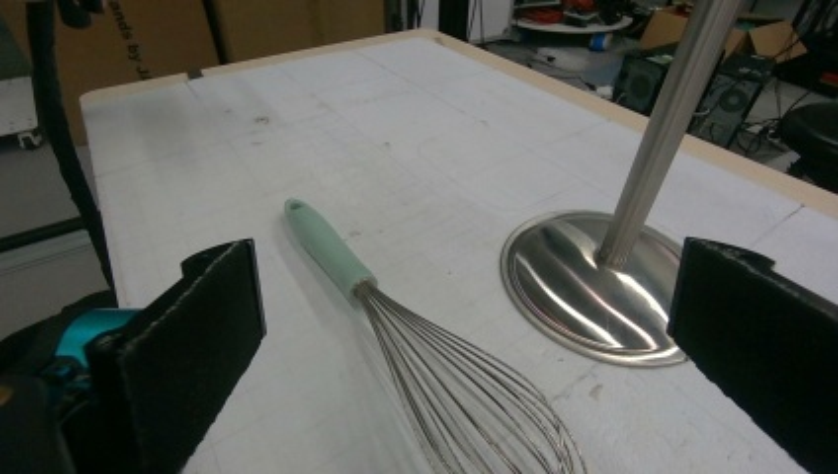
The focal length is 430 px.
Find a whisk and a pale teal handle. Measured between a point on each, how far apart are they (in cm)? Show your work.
Whisk: pixel (487, 425), depth ≈ 22.0 cm
Pale teal handle: pixel (319, 237), depth ≈ 30.0 cm
Offset in the image plane ≈ 14.2 cm
Depth offset = 30.0 − 22.0 = 8.0 cm
Distance = √(offset in the image plane² + depth offset²) = √(14.2² + 8.0²) = 16.3 cm
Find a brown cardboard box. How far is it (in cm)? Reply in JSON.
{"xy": [143, 42], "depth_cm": 170.6}
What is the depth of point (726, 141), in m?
1.567
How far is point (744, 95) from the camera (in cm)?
146.7
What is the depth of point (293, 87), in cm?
57.2
